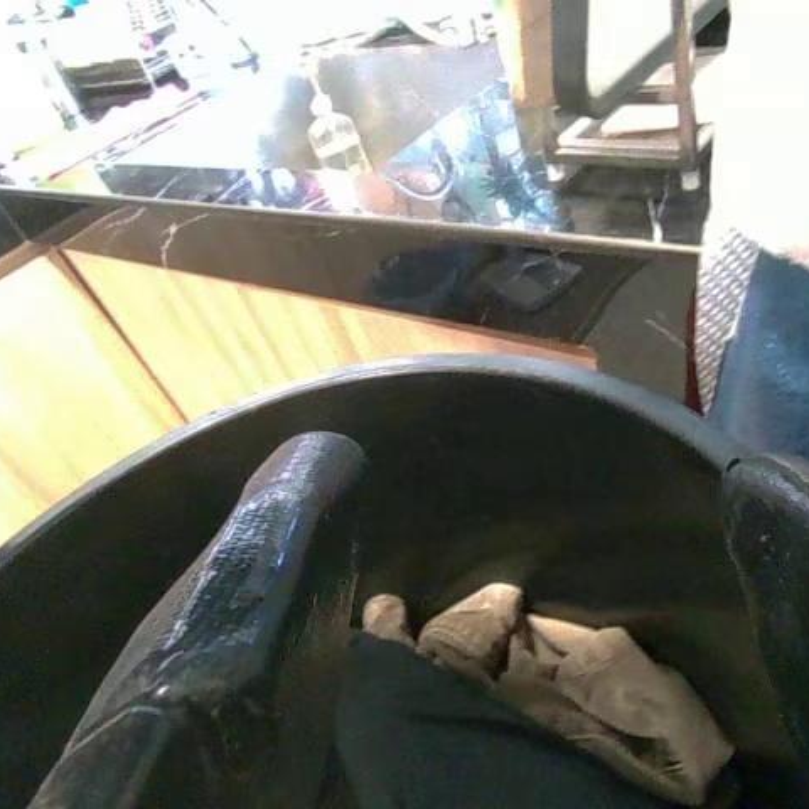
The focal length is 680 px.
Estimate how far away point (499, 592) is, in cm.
31.8
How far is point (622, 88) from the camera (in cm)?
40.2
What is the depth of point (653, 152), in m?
0.463
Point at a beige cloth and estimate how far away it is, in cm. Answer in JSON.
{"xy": [587, 683], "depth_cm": 28.2}
